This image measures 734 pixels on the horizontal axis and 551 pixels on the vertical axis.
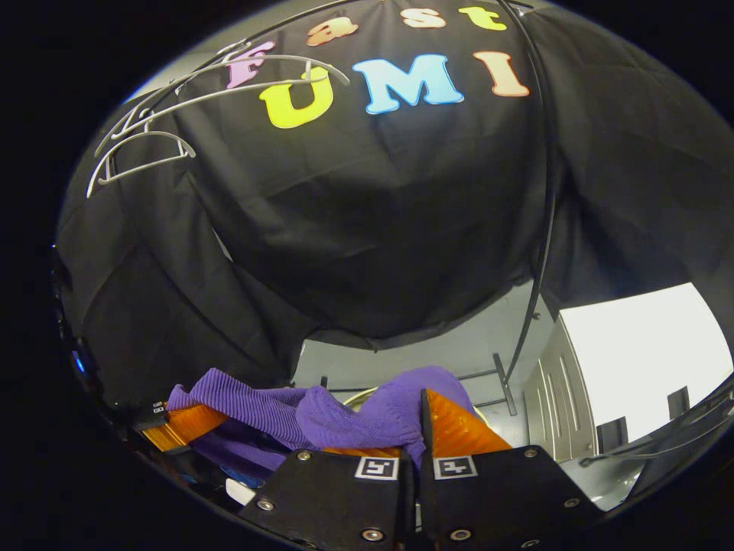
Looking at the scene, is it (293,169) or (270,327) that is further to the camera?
(270,327)

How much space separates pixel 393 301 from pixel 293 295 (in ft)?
1.54

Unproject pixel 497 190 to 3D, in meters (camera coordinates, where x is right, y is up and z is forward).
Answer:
(0.467, 0.365, 0.765)

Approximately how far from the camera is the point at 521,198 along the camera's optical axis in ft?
2.68

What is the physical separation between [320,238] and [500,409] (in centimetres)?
96.4

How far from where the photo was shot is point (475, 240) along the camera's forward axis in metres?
0.89

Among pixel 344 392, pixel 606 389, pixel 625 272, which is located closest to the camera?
pixel 606 389

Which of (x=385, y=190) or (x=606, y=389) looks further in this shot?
(x=385, y=190)

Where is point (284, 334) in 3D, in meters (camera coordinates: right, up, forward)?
(-0.463, -0.354, 1.266)

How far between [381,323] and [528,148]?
3.546 ft

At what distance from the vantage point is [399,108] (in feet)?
2.13

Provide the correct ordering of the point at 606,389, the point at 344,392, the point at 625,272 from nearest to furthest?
the point at 606,389
the point at 625,272
the point at 344,392

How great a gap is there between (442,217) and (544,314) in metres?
0.67

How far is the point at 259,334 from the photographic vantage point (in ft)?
3.74

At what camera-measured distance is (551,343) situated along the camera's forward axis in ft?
1.32

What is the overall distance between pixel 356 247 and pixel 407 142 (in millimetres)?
473

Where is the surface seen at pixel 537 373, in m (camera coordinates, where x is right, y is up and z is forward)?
(0.443, -0.305, 0.491)

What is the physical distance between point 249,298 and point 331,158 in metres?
0.83

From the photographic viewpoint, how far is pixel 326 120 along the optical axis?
70.5 cm

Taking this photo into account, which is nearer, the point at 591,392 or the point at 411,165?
the point at 591,392

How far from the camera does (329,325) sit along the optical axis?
3.973ft

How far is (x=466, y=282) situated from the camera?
0.99 metres

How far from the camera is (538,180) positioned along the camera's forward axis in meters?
0.76
